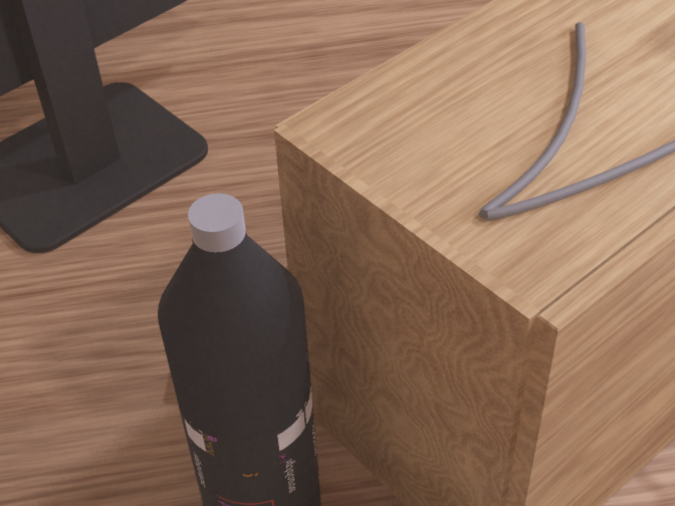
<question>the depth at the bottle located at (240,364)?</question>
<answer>59.9 cm</answer>
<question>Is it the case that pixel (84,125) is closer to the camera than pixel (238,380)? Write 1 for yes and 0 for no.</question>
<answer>0</answer>
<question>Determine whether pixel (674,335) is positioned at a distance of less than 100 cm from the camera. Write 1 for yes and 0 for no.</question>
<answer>1</answer>
